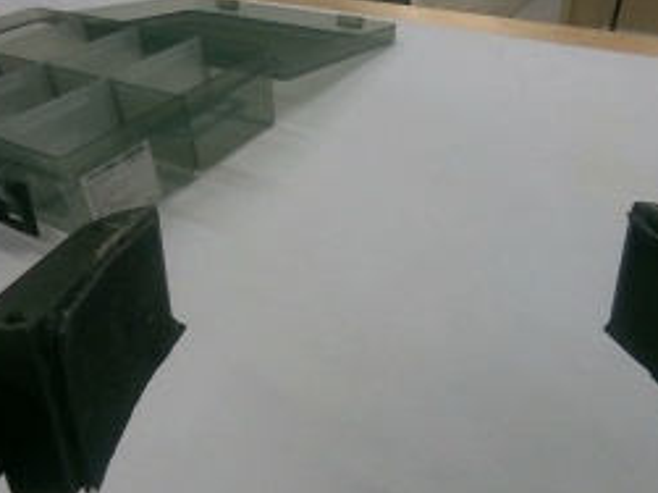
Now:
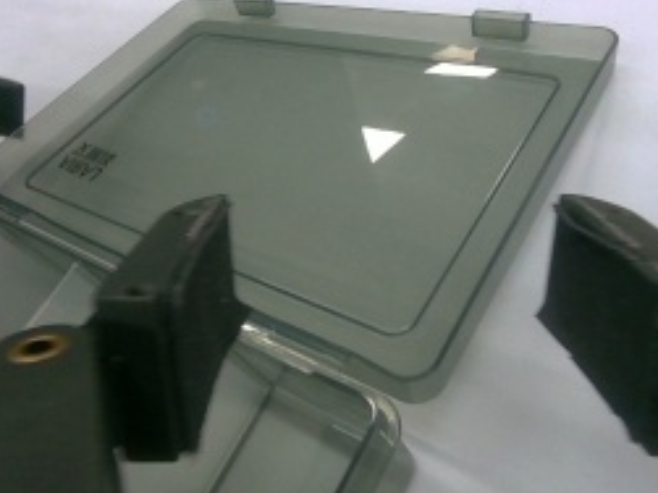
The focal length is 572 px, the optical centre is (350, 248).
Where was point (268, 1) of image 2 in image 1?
[236, 2]
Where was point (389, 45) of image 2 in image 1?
[295, 24]
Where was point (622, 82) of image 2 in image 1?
[398, 44]
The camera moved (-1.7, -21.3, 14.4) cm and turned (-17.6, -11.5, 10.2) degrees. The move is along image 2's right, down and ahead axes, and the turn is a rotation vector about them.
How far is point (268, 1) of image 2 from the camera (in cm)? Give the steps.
In image 1: (236, 2)
Lens distortion: small
With the camera's turn undone = (236, 2) rotated by (17.6, 11.5, -10.2) degrees = (276, -213)
Disparity in y = -213 - 1 = -214 px
Pixels from centre = -213 - 248 = -461 px
Depth = (focal length * move down - pixels from centre * move ahead) / disparity = (572 * (-21.3) - (-461) * 14.4) / (-214) = (-12183.6 - (-6638.4)) / (-214) = -5545.2 / (-214) = 25.9 cm
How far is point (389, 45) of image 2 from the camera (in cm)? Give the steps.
In image 1: (295, 24)
Lens distortion: small
With the camera's turn undone = (295, 24) rotated by (17.6, 11.5, -10.2) degrees = (347, -206)
Disparity in y = -206 - 45 = -251 px
Pixels from centre = -206 - 248 = -454 px
Depth = (focal length * move down - pixels from centre * move ahead) / disparity = (572 * (-21.3) - (-454) * 14.4) / (-251) = (-12183.6 - (-6537.6)) / (-251) = -5646 / (-251) = 22.5 cm
